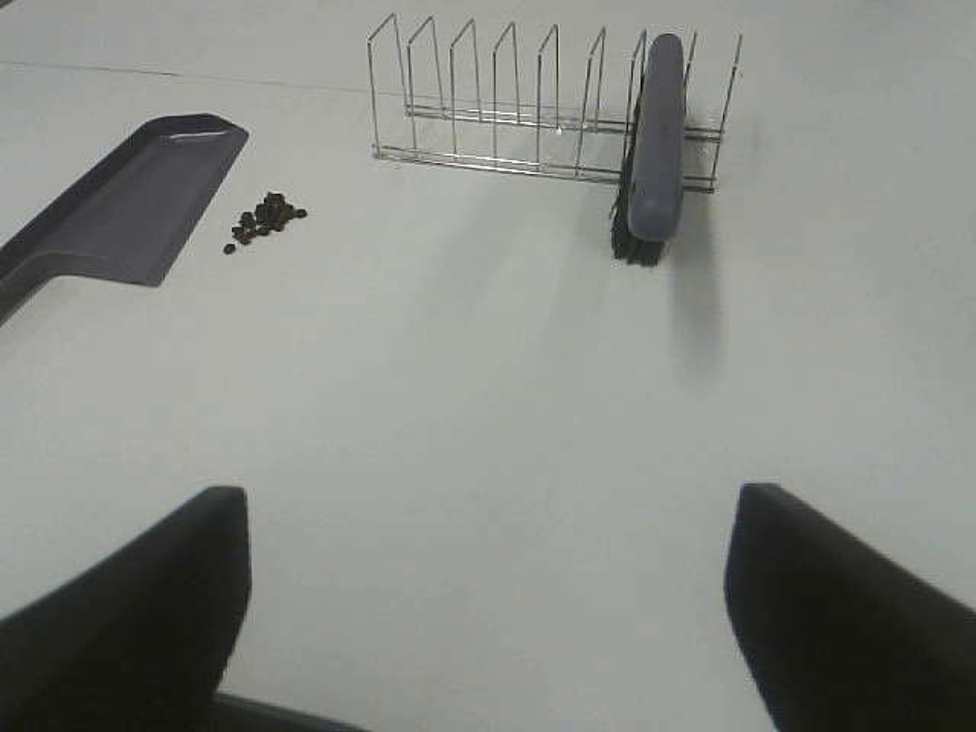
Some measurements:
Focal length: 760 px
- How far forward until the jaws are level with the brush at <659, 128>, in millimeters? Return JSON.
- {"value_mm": 382}
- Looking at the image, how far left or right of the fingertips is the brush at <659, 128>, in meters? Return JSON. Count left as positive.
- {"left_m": -0.113}
